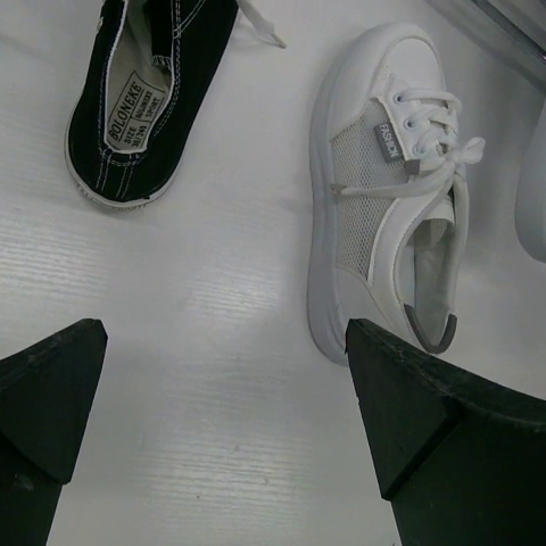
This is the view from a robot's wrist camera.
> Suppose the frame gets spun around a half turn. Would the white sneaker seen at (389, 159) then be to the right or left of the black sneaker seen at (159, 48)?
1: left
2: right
1: left
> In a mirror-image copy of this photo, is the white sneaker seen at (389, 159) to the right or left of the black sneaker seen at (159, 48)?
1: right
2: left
2: left
